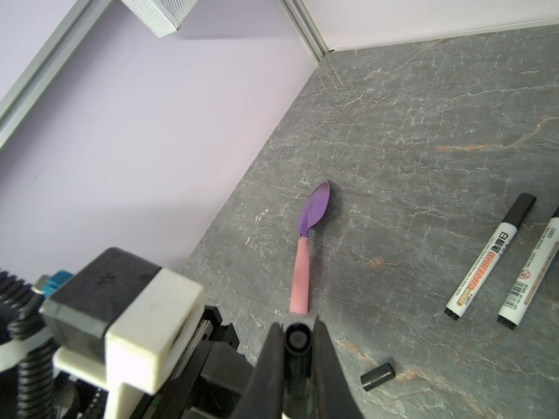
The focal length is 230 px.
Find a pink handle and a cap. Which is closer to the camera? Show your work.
Pink handle: at (300, 280), depth ≈ 33.4 cm
Cap: at (526, 200), depth ≈ 23.2 cm
Compare the depths: 23.2 < 33.4
Closer to the camera: cap
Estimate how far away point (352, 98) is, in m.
0.474
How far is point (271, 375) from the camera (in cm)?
6.9
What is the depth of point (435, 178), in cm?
30.2
